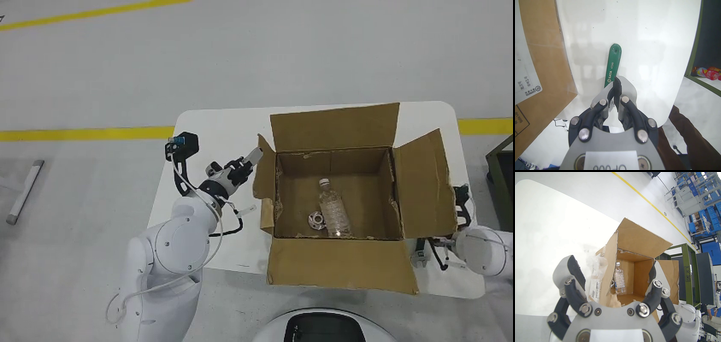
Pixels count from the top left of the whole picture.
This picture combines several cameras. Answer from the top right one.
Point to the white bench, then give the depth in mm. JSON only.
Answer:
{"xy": [644, 40], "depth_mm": 125}

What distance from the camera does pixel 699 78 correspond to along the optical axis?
609mm

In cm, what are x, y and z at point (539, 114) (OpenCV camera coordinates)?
(-10.5, 4.6, 9.8)

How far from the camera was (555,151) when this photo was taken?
1.490 m

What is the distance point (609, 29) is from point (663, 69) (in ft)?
0.384

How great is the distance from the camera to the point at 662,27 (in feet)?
0.378

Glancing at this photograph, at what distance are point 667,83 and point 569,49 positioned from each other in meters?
0.203

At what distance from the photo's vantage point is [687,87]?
0.784 meters

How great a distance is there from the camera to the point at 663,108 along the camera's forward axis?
17.2 cm

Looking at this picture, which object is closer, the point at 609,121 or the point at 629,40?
the point at 629,40

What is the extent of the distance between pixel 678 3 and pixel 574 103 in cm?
28.3

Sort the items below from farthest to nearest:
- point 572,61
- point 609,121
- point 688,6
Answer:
point 609,121 → point 572,61 → point 688,6

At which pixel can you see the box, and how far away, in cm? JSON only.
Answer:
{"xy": [547, 56], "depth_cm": 11.3}

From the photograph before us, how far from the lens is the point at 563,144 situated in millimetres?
1411

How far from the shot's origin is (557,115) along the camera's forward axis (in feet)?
0.413

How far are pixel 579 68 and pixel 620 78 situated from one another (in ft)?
0.311

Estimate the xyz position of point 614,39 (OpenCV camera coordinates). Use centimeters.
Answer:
(-0.4, -7.0, 13.1)

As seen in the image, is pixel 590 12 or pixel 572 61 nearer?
pixel 590 12

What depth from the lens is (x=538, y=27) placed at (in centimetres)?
9.8
